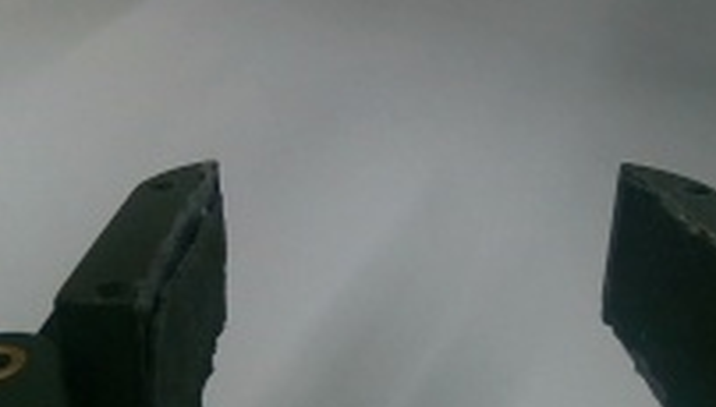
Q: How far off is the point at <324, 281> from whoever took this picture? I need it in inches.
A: 7.5
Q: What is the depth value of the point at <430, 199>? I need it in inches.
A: 8.2
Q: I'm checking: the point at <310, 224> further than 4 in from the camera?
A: yes
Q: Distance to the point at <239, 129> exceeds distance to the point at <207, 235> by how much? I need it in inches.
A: 4.8
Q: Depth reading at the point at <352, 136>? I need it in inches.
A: 8.5
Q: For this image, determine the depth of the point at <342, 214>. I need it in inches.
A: 8.0
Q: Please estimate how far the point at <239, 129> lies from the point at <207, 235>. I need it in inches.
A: 4.9
